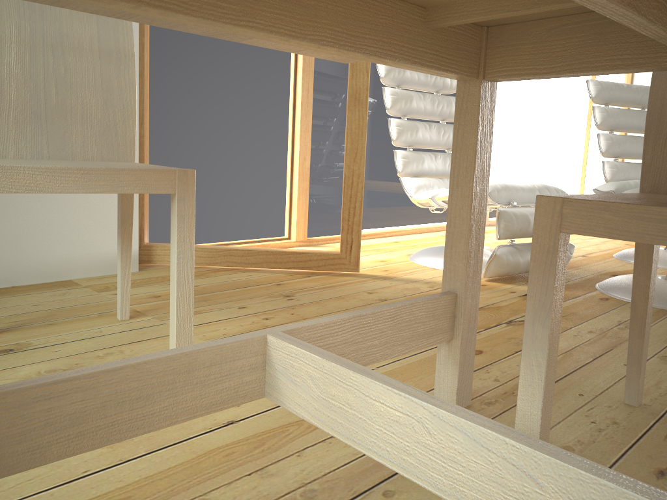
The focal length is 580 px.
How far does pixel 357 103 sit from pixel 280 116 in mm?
307

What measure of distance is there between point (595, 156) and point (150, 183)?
556 cm

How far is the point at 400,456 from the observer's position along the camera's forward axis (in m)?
0.63

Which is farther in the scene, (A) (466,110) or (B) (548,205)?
(A) (466,110)

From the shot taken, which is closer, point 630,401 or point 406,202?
point 630,401

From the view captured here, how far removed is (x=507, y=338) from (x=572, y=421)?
508 mm

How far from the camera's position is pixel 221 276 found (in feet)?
7.26

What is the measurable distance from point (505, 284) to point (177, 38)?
1601mm

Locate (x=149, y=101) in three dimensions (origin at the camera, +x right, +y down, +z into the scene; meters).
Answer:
(-0.71, -0.51, 2.24)

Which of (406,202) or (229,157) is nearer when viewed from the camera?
(229,157)

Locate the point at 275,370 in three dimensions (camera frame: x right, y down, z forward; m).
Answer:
(-0.08, 0.19, 0.79)

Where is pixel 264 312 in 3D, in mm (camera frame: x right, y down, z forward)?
(-210, 241, 1747)

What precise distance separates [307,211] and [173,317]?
1138 millimetres

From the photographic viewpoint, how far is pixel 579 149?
548 cm

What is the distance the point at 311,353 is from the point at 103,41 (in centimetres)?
109

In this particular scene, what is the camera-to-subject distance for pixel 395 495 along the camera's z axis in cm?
83

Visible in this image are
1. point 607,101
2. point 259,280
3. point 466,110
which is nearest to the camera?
point 466,110

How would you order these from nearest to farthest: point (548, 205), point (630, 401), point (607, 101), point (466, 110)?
point (548, 205) → point (466, 110) → point (630, 401) → point (607, 101)

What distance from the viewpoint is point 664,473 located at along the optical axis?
3.04ft

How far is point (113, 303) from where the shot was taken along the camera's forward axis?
1.76 m

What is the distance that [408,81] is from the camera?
2901mm

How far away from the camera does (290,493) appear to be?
0.82 metres

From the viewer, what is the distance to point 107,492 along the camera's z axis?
81cm
